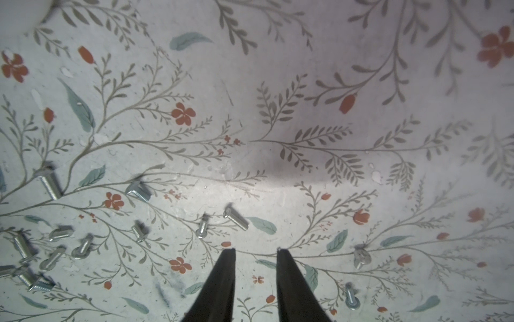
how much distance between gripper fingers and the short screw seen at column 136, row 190 95 mm
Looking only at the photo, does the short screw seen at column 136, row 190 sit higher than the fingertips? yes
